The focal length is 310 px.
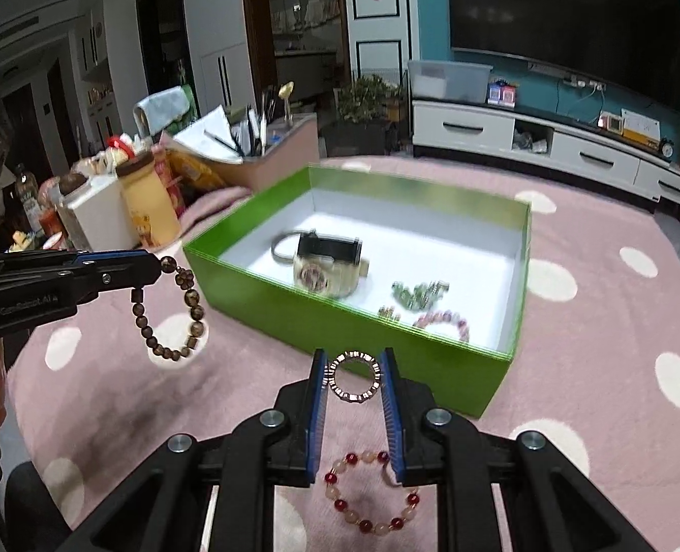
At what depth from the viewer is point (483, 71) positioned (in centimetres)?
130.1

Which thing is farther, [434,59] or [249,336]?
[434,59]

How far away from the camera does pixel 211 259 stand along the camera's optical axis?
0.790 feet

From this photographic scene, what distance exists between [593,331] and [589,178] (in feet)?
5.770

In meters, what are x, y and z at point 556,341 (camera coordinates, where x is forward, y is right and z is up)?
(0.224, 0.190, -0.058)

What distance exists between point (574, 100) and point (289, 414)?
2249 mm

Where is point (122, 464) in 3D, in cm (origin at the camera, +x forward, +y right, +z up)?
(17.0, -17.7, -14.9)

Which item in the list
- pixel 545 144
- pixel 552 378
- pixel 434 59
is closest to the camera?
pixel 552 378

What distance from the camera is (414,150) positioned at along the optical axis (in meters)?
1.813

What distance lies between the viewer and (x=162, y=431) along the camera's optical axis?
197 millimetres

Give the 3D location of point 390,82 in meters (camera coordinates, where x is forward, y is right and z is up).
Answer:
(1.821, 0.327, 1.321)

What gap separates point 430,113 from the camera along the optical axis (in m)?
1.585

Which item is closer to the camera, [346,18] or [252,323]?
[252,323]

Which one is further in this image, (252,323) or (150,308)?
(150,308)

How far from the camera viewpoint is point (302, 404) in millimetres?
83

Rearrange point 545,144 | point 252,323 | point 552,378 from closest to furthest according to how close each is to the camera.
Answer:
point 552,378 < point 252,323 < point 545,144

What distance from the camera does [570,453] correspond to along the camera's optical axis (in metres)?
0.148

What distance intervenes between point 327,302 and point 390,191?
20.7 cm

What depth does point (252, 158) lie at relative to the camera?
46.9 cm

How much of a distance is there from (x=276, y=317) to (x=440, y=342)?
0.421 feet

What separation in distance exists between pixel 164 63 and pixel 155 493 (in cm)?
442.0

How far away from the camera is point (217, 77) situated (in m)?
2.345

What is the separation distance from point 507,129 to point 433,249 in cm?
158.8
